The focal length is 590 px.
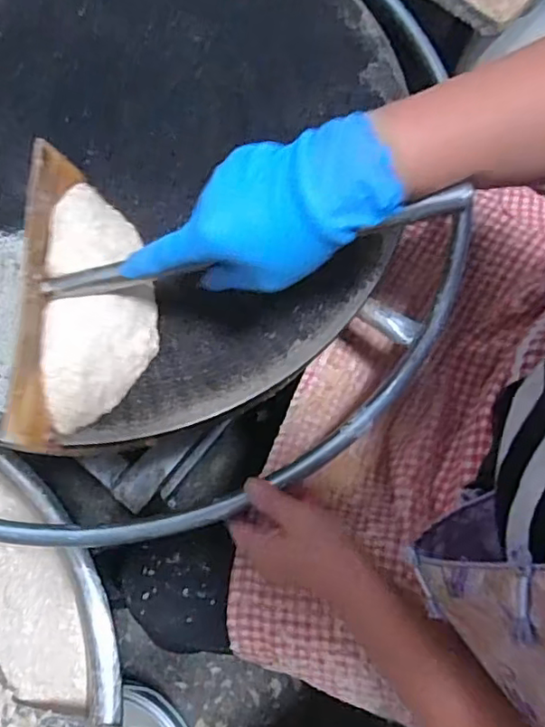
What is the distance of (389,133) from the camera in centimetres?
31.6

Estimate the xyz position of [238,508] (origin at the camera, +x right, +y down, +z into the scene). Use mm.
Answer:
(-29, 117, 470)

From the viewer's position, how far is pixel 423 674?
0.38 m

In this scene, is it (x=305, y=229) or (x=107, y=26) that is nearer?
(x=305, y=229)

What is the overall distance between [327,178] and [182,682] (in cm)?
84.4

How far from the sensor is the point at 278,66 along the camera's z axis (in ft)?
1.88

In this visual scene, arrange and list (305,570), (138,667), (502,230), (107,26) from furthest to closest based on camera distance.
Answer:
1. (138,667)
2. (502,230)
3. (107,26)
4. (305,570)

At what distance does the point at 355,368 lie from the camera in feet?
2.03

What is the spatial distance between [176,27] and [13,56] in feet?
0.51

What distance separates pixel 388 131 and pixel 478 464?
26.3cm

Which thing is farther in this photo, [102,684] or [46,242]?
[102,684]

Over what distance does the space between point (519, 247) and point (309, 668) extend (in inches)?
17.31

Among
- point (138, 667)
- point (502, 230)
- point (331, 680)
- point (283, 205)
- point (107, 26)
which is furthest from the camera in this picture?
point (138, 667)

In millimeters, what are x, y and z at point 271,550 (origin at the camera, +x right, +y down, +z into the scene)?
(-2, 139, 435)

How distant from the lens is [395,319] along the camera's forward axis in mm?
538

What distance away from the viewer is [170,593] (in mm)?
497

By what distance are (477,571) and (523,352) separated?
0.735 feet

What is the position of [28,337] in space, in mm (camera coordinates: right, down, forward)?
(-173, -18, 402)

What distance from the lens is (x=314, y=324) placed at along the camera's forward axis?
48.4 cm

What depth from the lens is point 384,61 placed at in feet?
1.90

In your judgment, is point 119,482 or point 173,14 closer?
point 173,14

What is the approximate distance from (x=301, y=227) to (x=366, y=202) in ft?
0.12

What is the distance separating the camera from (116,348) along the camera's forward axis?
0.43 meters
